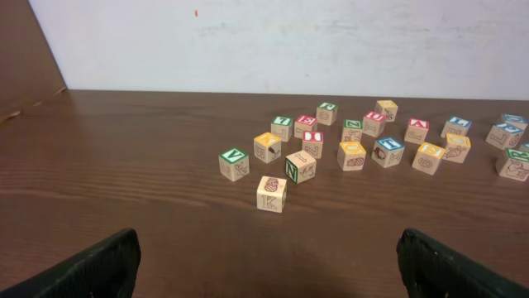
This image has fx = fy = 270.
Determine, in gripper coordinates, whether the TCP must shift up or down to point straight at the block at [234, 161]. You'd move down.
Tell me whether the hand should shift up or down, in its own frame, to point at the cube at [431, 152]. Move down.
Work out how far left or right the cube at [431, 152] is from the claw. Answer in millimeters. Close to 226 mm right.
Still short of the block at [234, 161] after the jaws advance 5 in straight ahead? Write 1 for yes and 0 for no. 1
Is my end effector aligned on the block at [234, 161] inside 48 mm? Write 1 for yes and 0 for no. 0
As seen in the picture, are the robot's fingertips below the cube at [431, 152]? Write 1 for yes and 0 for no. 1.
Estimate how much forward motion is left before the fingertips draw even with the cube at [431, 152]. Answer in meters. About 0.257 m.
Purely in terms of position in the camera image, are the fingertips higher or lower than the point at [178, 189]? The fingertips are lower in the camera image.
